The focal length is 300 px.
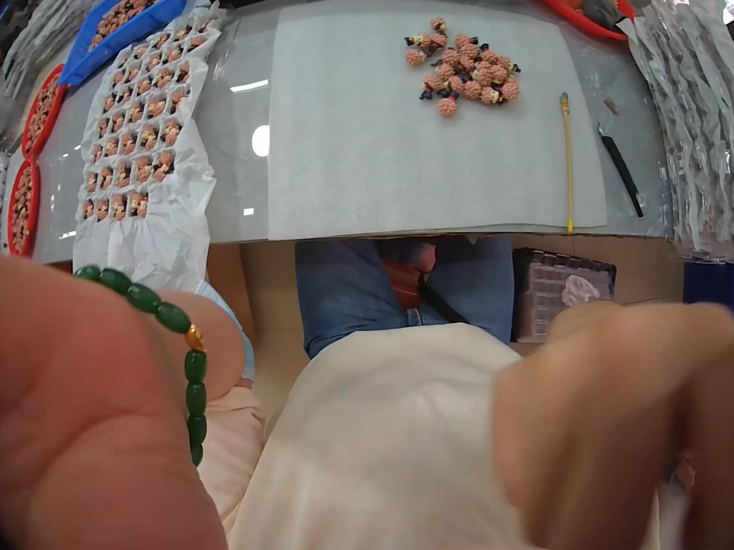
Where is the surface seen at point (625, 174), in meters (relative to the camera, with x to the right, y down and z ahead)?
(0.338, -0.132, 0.270)

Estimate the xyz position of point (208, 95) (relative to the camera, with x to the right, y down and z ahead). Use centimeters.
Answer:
(-21.5, -23.5, 30.6)

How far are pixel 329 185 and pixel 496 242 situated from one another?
0.33 meters

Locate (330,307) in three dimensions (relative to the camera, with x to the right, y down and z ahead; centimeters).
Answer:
(-5.8, 5.2, 47.5)

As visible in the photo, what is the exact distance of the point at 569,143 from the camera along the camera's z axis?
270 millimetres

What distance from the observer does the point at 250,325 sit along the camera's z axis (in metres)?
1.08

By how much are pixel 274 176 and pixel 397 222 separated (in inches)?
5.62

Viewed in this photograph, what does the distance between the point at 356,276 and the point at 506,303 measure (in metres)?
0.26

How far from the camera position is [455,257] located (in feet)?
1.70

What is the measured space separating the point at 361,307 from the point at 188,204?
0.999 ft

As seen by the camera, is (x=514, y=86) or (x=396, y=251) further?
(x=396, y=251)

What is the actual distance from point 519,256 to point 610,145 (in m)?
0.72

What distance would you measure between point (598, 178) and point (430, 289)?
32.2 cm

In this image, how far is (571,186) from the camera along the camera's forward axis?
0.903 feet

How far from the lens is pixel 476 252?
49.9 cm

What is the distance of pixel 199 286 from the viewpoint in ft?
0.78

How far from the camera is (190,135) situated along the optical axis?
27.3cm

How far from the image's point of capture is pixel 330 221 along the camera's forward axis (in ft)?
1.01

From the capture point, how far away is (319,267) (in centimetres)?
48.4
